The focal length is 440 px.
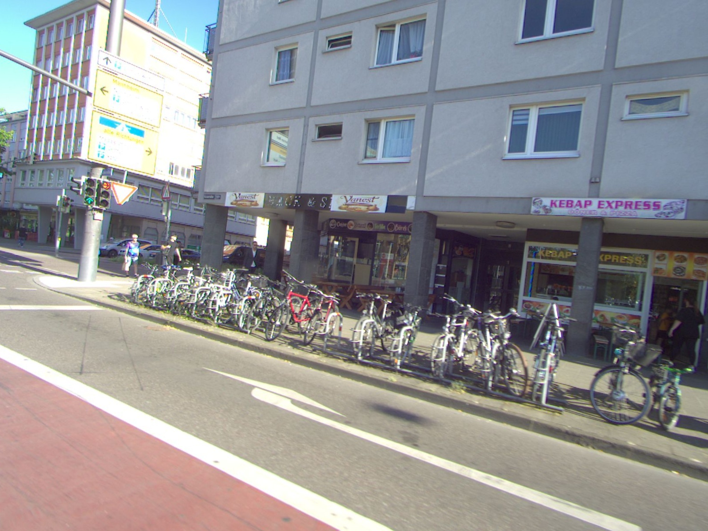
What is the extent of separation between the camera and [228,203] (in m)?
16.5

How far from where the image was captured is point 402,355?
7.18 meters

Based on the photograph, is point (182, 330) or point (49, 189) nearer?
point (182, 330)

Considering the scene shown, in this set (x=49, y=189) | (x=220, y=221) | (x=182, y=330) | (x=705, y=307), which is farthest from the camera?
(x=49, y=189)

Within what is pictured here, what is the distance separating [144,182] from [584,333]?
46.4 metres

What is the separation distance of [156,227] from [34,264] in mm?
31186

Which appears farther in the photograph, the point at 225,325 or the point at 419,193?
the point at 419,193

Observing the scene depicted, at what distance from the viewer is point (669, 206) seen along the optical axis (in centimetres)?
892

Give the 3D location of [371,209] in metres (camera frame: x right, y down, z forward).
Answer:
(0.52, -1.61, 13.01)

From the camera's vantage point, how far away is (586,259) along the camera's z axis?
32.5 ft

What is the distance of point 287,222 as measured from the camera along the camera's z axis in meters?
20.5

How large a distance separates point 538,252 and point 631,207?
6224 millimetres

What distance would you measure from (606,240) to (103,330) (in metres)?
12.1

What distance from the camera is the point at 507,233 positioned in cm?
1422

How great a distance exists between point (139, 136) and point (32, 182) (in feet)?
136

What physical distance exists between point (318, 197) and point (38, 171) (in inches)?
1769

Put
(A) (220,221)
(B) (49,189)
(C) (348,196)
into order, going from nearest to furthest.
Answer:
(C) (348,196) < (A) (220,221) < (B) (49,189)

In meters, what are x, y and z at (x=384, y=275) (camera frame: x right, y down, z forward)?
(1.15, 0.34, 16.14)

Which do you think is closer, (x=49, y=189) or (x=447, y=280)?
(x=447, y=280)

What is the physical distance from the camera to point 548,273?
643 inches

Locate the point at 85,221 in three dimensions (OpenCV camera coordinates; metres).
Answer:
(-27.76, -4.41, 46.03)

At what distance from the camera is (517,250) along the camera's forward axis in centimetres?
1662

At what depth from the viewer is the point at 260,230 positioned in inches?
2393
